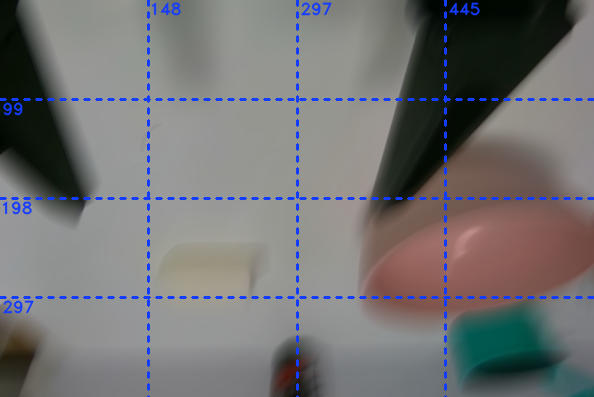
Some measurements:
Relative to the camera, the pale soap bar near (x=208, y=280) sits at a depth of 34 cm.
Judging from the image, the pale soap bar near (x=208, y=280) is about 9 cm long.
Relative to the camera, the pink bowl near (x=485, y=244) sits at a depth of 30 cm.
